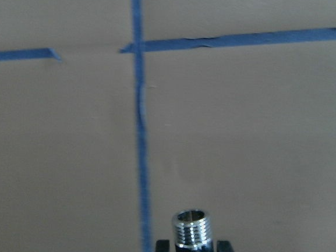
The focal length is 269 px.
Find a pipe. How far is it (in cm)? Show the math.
Position in the image: (191, 229)
Edge pixels: (174, 233), (211, 229)
Size in pixels = sqrt((211 - 174)**2 + (233 - 229)**2) = 37 px
Physical size ~ 2.0 cm
Distance from the camera = focal length * physical size / size in pixels = 269 * 2.0 / 37 = 14.5 cm
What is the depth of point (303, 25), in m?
0.220
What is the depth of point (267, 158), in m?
0.226
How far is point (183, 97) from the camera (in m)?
0.240
